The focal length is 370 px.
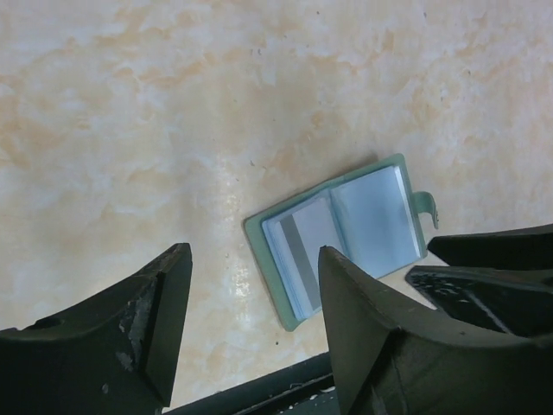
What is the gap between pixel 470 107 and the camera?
1.367ft

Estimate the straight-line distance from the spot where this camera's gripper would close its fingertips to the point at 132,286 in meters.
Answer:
0.06

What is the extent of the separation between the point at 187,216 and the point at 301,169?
0.10 metres

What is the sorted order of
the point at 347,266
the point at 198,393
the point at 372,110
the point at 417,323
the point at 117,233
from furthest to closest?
the point at 372,110
the point at 198,393
the point at 117,233
the point at 347,266
the point at 417,323

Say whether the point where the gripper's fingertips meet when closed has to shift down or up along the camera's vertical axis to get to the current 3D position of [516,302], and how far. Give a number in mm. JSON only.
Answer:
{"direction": "down", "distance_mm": 32}

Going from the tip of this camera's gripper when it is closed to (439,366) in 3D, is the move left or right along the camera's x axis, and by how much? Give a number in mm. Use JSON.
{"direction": "right", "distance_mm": 32}

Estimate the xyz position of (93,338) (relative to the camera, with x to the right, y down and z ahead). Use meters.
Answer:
(-0.030, 0.022, 0.060)

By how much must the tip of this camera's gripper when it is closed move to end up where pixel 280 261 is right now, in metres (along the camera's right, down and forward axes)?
(0.013, 0.025, 0.157)

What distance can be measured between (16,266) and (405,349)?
24.4 cm

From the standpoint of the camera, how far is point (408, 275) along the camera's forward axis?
252mm

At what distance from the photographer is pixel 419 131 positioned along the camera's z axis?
38.2cm

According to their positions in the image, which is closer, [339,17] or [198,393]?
[198,393]

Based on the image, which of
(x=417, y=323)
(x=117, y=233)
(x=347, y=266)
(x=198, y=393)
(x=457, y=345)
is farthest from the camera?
(x=198, y=393)

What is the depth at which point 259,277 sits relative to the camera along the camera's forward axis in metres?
0.31

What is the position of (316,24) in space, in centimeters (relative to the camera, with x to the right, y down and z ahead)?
(3.4, -15.5, 31.8)

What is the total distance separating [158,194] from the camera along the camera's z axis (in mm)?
263

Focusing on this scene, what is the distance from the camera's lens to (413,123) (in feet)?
1.24

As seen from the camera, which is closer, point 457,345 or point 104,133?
point 457,345

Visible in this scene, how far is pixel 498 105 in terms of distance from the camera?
0.44 metres

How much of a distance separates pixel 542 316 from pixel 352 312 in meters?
0.16

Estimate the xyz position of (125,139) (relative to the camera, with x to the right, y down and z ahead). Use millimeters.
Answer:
(-104, -47, 250)

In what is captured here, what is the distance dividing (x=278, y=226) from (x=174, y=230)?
83mm

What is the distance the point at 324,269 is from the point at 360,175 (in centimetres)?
21.5

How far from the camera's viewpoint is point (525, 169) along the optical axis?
0.47 metres

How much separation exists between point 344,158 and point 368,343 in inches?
10.58

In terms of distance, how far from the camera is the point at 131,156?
9.95 inches

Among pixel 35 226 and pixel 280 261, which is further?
pixel 280 261
